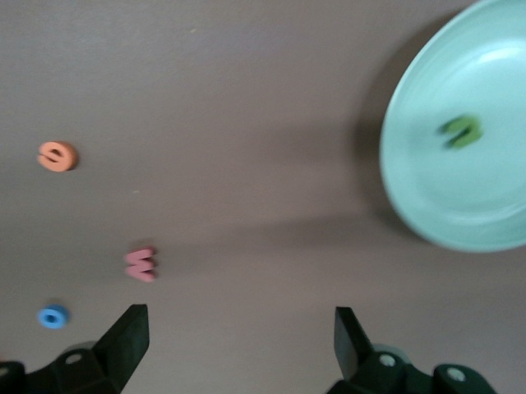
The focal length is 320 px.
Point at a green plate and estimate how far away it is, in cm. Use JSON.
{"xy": [454, 144], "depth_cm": 25.9}
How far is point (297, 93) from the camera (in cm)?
25.4
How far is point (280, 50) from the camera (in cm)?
24.3
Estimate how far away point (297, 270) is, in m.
0.311
